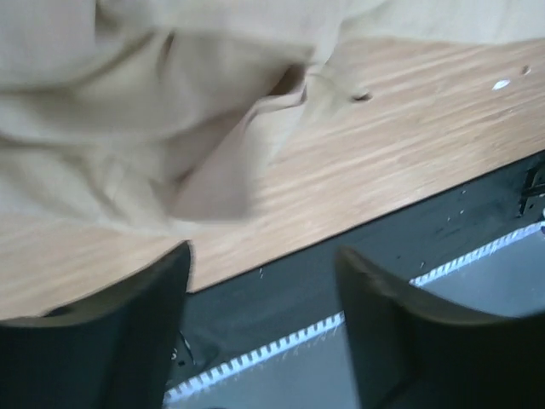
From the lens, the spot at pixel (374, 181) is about 29.9 cm away.
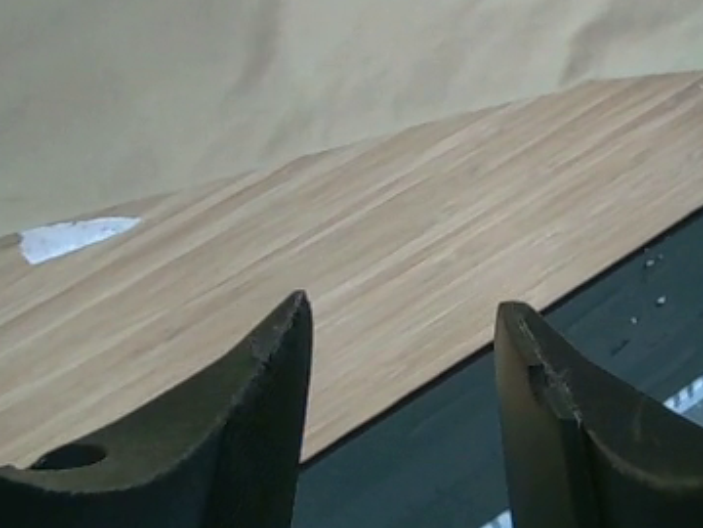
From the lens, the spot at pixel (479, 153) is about 29.0 cm away.
